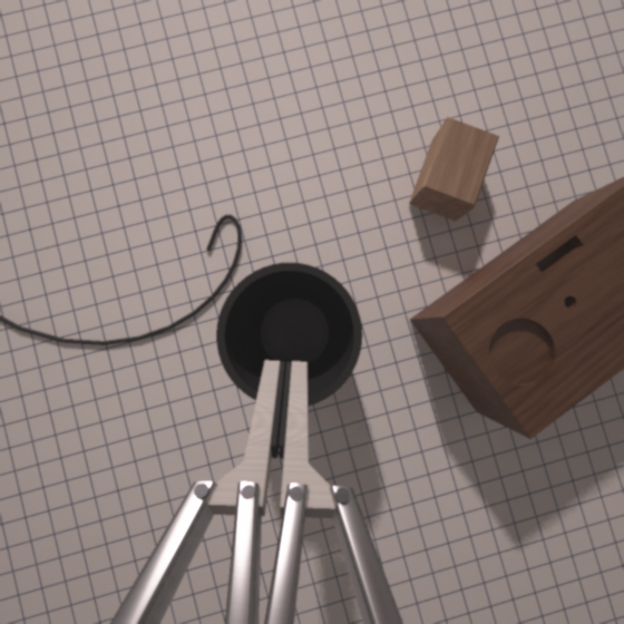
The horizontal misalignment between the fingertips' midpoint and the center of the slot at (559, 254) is 16.5 cm.
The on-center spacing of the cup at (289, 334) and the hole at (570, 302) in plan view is 15.9 cm.
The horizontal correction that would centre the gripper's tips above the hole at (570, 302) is 16.2 cm.
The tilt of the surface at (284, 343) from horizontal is 0°.
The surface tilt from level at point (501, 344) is 0°.
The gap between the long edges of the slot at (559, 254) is 0.8 cm.
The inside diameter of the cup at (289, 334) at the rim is 6.7 cm.
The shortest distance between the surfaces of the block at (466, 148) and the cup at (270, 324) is 9.2 cm.
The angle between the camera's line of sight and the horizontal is 87°.
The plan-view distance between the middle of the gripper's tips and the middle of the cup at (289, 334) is 1.6 cm.
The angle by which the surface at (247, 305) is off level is 84°.
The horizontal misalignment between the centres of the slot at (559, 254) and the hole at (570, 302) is 2.8 cm.
